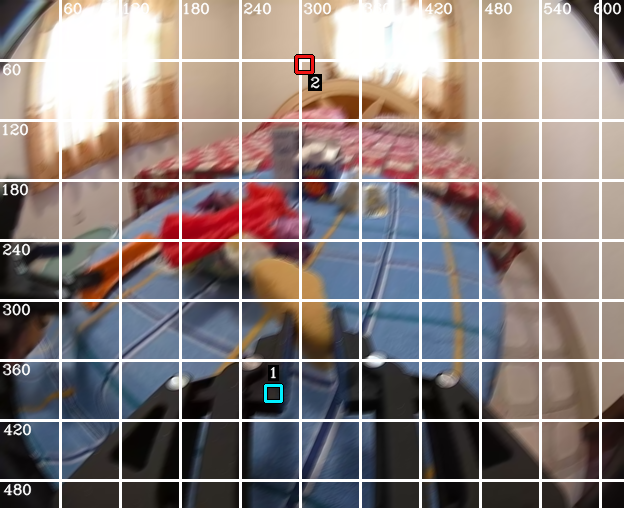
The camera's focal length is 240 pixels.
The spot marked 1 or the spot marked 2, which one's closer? the spot marked 1
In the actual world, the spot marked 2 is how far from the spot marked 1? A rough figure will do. 292 cm
